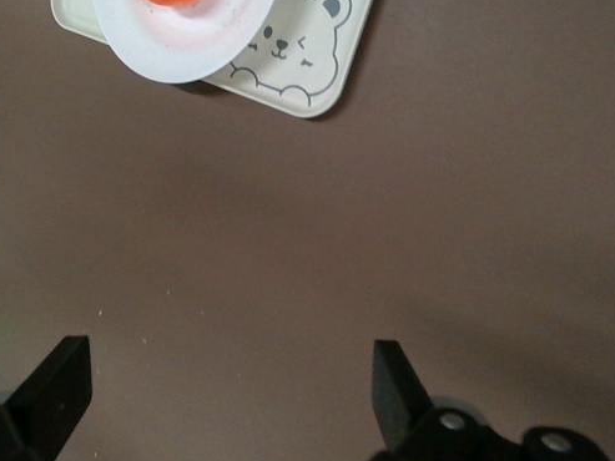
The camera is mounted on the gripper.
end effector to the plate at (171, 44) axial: 33.3cm
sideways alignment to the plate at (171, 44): left: 8.1cm
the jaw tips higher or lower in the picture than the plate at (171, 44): lower
